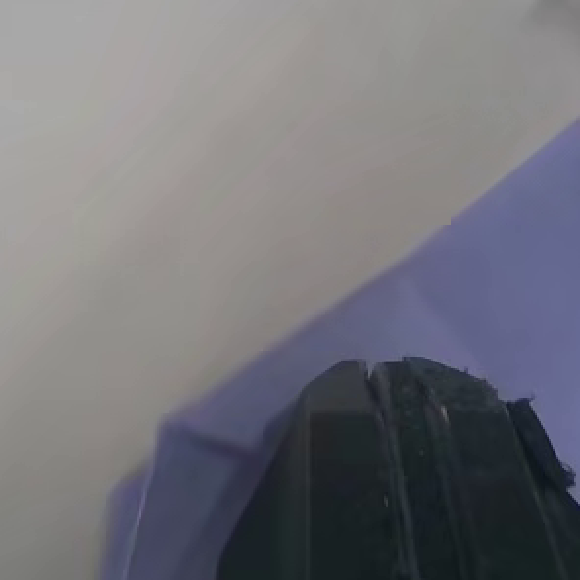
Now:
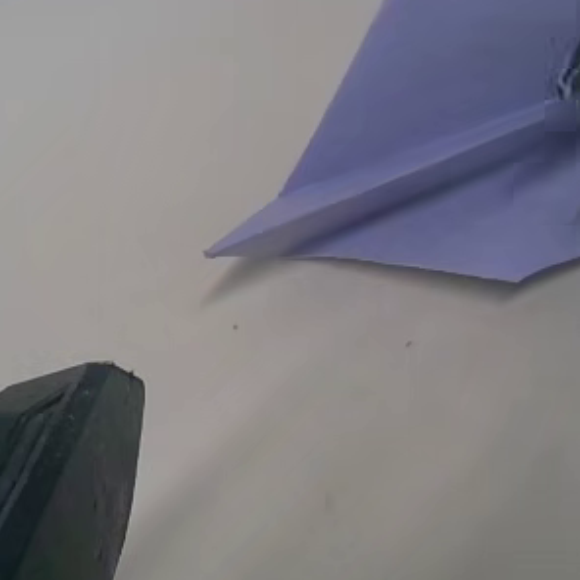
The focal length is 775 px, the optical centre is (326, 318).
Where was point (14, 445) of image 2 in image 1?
on the gripper
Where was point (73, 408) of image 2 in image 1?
on the gripper
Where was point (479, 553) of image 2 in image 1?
out of view
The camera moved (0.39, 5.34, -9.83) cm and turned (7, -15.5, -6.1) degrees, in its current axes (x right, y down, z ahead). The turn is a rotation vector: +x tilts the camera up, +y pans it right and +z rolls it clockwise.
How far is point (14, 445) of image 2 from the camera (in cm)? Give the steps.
Match in image 1: it moves with the camera, so can't triangulate
Depth ≈ 6.8 cm
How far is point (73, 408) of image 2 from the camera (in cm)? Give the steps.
Match in image 1: it moves with the camera, so can't triangulate
Depth ≈ 7.6 cm
